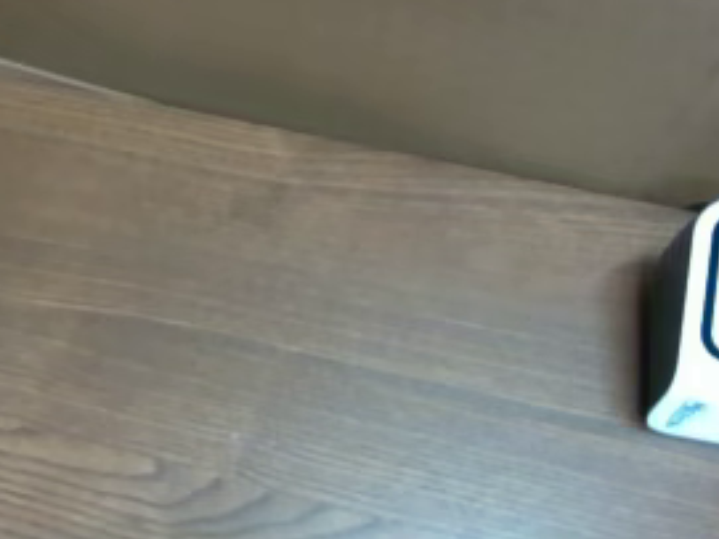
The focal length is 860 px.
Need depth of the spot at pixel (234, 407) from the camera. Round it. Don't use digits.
fifty-two centimetres

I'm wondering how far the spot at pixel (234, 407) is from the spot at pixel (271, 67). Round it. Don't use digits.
twenty-four centimetres

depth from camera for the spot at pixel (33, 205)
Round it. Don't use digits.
fifty-seven centimetres

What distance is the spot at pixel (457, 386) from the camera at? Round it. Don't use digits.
fifty-five centimetres

